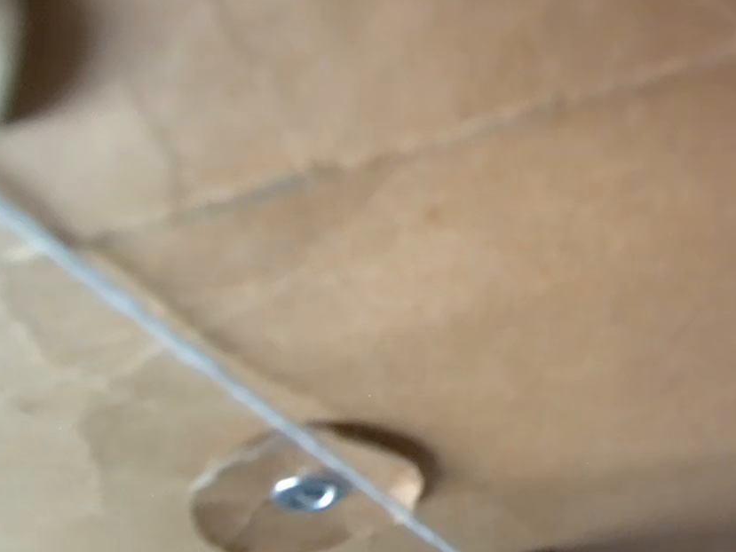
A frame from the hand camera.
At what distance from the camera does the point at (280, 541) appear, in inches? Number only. 3.7
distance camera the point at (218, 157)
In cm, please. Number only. 5.3
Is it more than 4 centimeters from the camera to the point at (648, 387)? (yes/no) yes
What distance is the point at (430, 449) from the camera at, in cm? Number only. 7.6
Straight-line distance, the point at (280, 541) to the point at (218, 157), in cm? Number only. 6.2
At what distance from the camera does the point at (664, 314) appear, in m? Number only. 0.055
